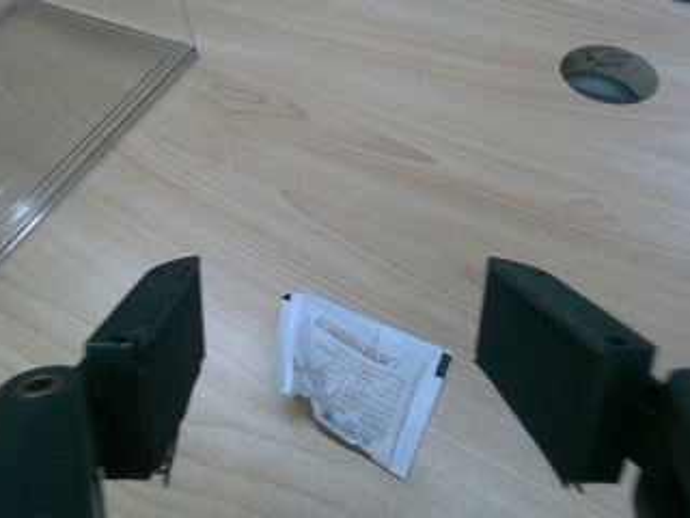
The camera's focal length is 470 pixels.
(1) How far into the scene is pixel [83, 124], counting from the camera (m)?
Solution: 0.246
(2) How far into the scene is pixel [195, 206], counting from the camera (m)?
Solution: 0.219
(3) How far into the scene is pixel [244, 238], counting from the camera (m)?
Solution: 0.211
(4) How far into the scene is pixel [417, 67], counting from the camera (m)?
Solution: 0.272
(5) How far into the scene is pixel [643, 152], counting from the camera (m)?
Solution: 0.241
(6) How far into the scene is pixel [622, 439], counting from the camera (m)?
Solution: 0.074
